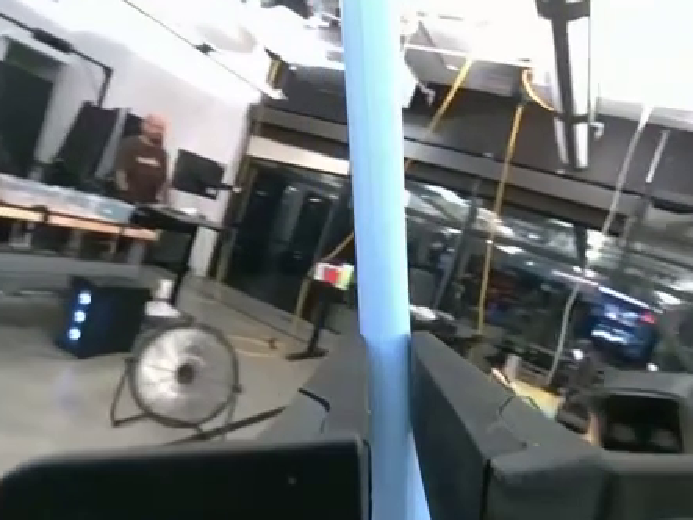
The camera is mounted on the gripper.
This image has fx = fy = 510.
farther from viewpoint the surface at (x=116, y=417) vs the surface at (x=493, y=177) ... the surface at (x=493, y=177)
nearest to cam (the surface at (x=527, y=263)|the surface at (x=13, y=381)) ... the surface at (x=13, y=381)
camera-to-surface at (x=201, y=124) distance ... 5.14 metres
